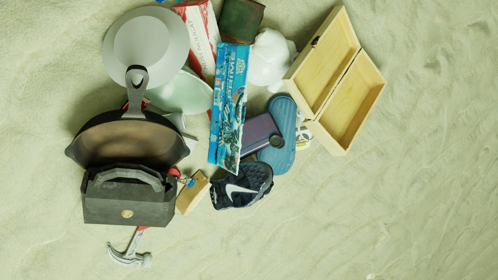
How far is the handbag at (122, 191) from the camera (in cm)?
77.0
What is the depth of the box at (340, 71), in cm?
83.5
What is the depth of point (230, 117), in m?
0.670
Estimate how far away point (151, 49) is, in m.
0.656
